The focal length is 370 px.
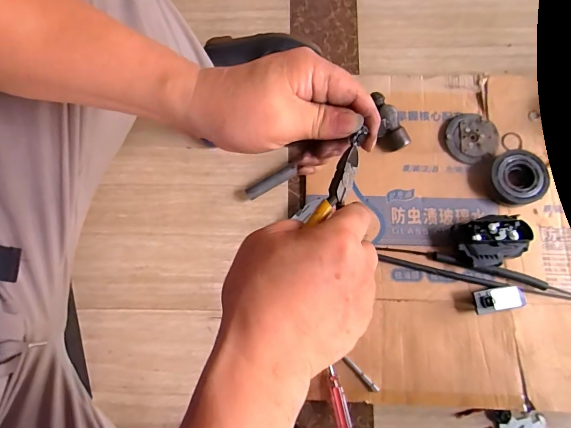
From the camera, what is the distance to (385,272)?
678mm

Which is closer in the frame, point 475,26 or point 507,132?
point 507,132

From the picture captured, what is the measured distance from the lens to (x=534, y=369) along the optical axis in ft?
2.023

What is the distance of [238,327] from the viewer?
0.195m

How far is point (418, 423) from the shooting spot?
2.084ft

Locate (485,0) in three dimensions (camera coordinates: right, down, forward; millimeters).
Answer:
(460, -491, 849)

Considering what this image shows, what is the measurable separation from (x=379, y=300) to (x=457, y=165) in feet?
1.022

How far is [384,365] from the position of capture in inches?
25.05

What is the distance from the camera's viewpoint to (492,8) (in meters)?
0.842

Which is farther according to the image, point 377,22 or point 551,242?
point 377,22

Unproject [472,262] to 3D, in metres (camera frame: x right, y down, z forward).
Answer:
(0.323, 0.083, 0.638)

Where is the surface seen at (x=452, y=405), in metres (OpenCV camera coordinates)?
(0.274, 0.315, 0.605)

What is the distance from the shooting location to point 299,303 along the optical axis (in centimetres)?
19.7

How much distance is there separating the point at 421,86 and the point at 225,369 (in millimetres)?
755

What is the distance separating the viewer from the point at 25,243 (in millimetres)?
364

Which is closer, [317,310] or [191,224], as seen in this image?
[317,310]

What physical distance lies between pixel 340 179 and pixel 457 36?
77.1cm

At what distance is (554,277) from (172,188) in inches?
29.30

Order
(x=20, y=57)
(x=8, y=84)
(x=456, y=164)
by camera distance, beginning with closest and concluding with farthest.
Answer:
(x=20, y=57), (x=8, y=84), (x=456, y=164)

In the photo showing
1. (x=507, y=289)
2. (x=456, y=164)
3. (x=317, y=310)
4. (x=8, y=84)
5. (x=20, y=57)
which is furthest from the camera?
(x=456, y=164)

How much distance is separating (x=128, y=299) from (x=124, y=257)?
0.081m

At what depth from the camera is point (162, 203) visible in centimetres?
74.0

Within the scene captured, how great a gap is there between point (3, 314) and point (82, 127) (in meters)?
0.176
